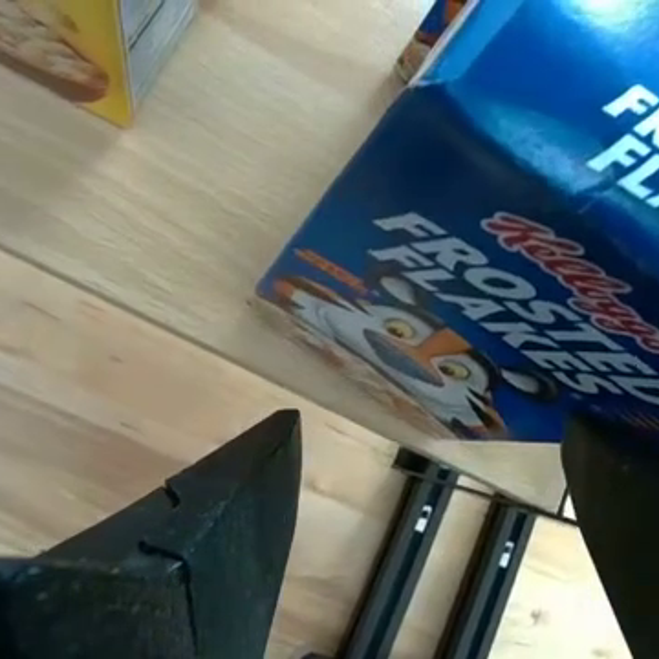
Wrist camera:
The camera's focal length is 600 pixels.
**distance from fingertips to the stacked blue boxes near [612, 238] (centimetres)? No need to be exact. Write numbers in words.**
six centimetres

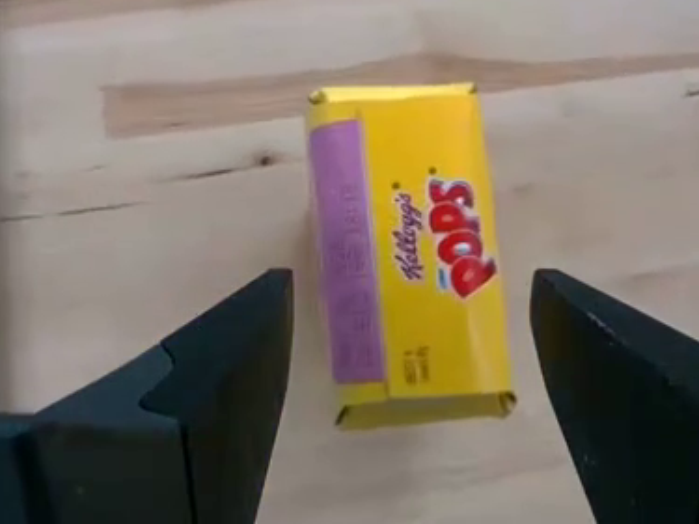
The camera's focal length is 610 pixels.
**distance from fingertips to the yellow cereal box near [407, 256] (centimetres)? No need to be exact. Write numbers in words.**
two centimetres

